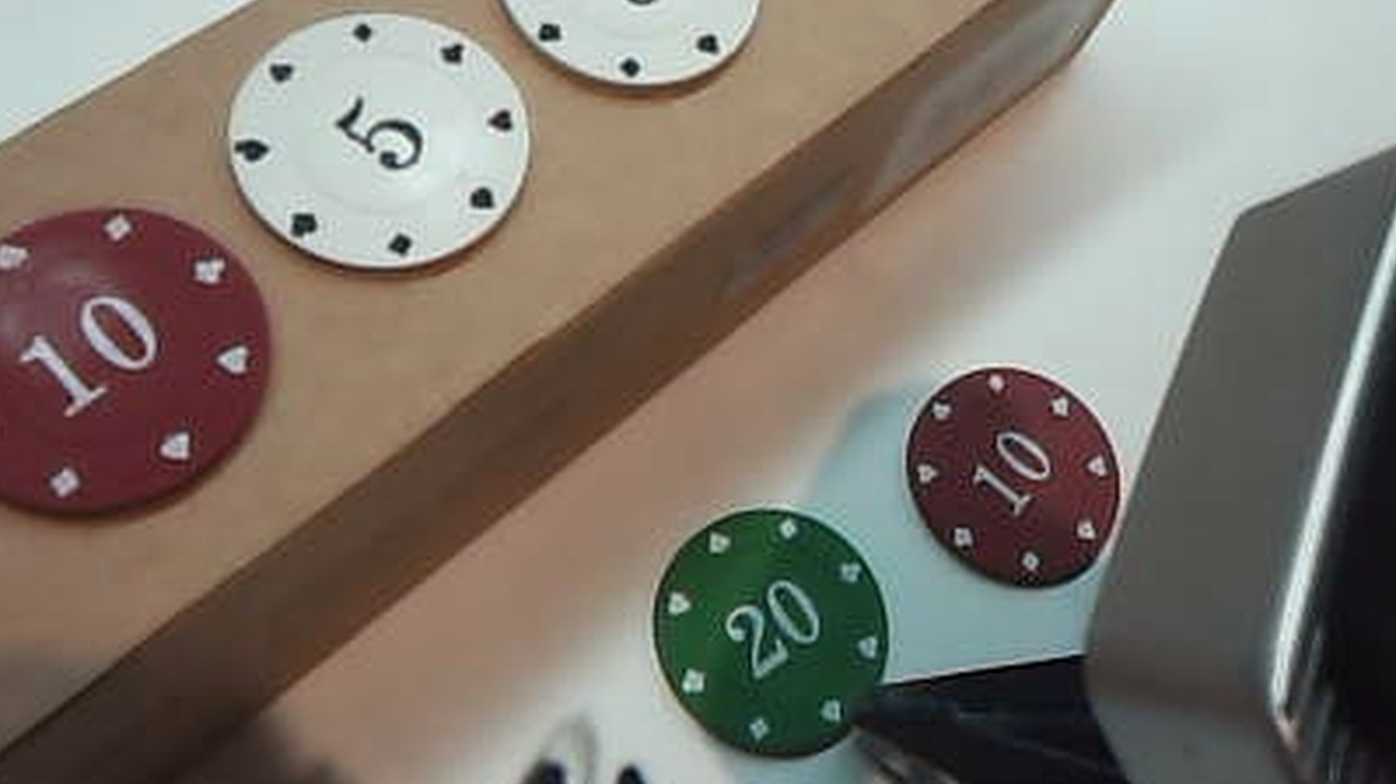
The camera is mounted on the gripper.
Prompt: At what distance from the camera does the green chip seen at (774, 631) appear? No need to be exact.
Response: I'd estimate 10 in.

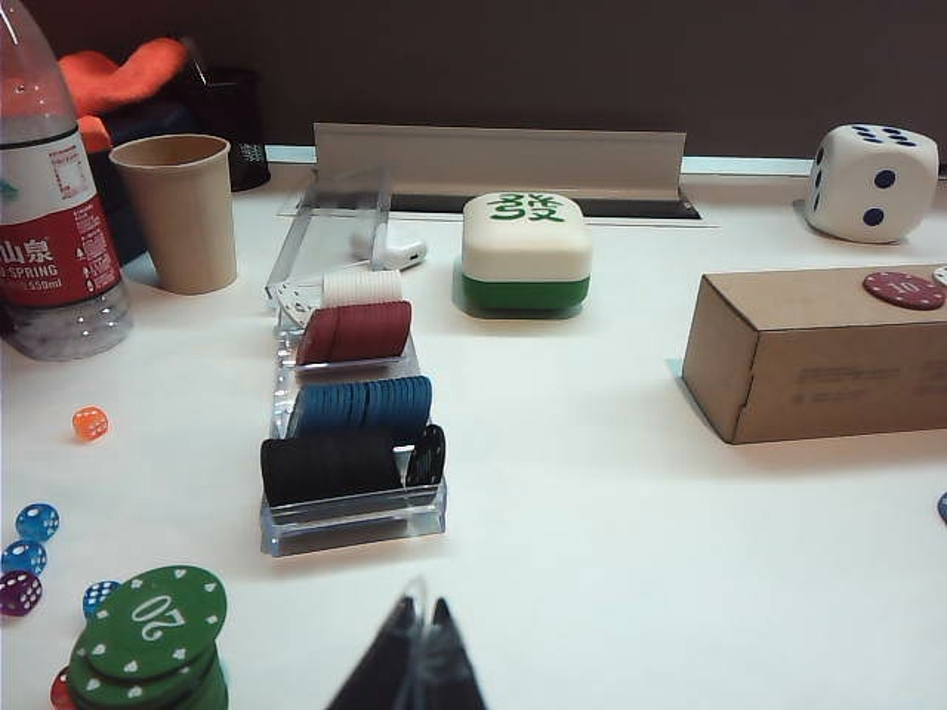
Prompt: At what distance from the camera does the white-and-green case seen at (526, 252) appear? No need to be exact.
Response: I'd estimate 17 in.

